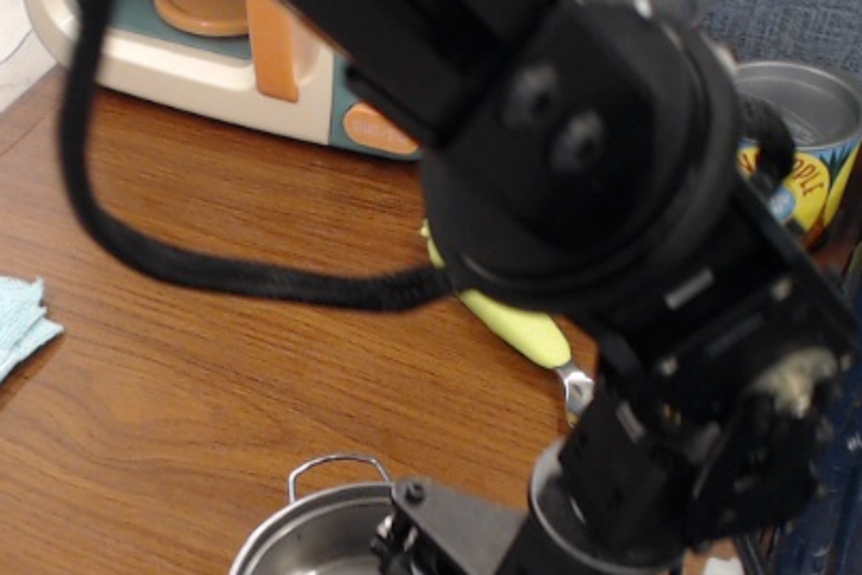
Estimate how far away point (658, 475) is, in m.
0.27
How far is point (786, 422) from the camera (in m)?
0.24
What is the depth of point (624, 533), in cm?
28.2
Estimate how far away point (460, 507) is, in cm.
34.7
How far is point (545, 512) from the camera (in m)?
0.29
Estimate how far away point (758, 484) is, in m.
0.27
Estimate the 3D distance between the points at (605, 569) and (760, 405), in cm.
6.5
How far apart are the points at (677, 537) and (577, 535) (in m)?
0.02
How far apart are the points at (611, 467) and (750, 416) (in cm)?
4.6
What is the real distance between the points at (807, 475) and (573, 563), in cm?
5.3
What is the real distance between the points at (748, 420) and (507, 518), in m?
0.12
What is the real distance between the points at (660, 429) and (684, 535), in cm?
2.4
